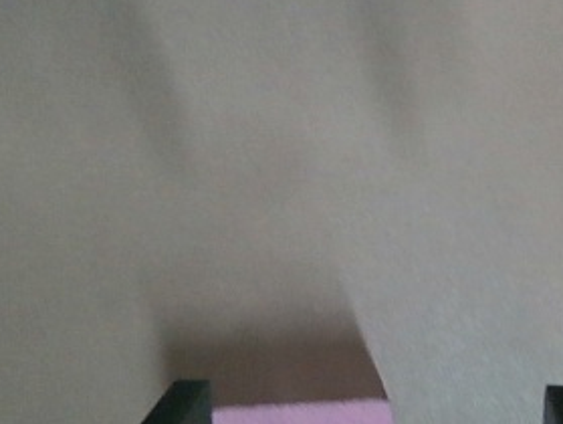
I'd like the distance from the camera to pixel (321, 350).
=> About 263 millimetres.
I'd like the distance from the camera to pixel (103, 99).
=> About 247 millimetres.
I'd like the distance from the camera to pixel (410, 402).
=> About 266 millimetres.
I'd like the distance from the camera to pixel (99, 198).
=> About 254 millimetres.
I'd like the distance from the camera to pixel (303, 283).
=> About 258 millimetres.
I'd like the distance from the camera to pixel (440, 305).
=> About 257 millimetres.
